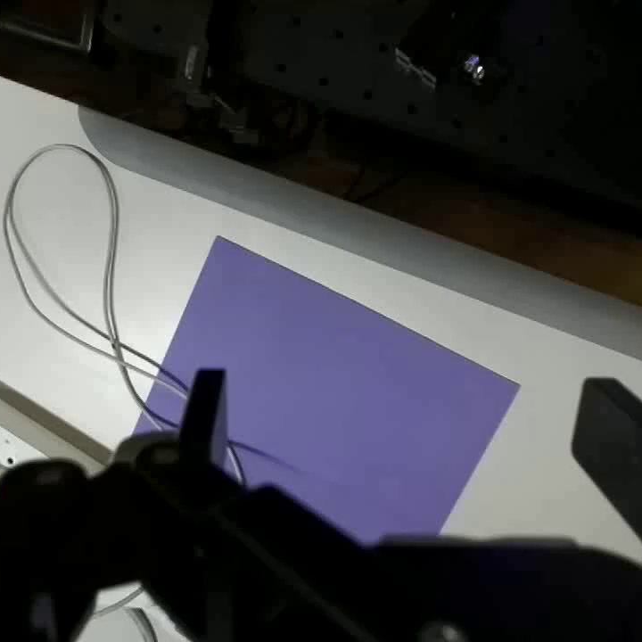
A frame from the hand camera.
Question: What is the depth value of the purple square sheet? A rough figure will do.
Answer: 51 centimetres

